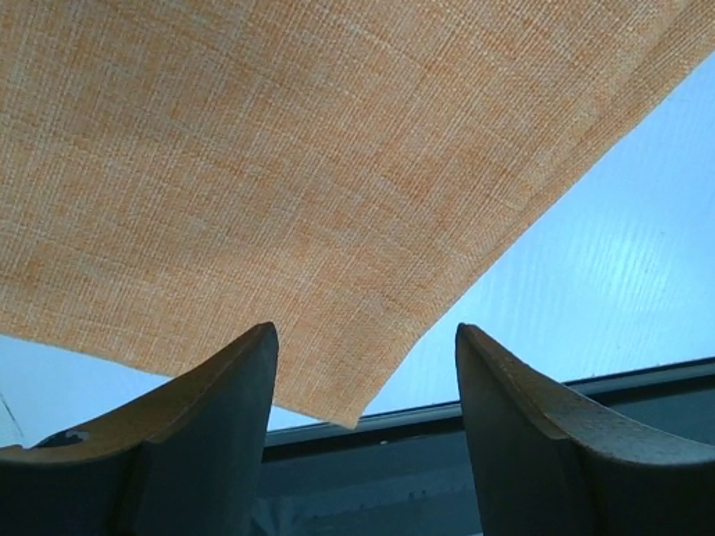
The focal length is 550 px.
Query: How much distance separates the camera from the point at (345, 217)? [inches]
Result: roughly 8.5in
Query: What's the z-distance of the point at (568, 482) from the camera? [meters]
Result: roughly 0.065m
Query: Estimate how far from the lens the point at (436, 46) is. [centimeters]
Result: roughly 18.4cm
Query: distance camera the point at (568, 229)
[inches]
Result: roughly 9.8in
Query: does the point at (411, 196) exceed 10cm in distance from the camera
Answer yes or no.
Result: yes
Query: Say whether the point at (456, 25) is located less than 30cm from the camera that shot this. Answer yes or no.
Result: yes
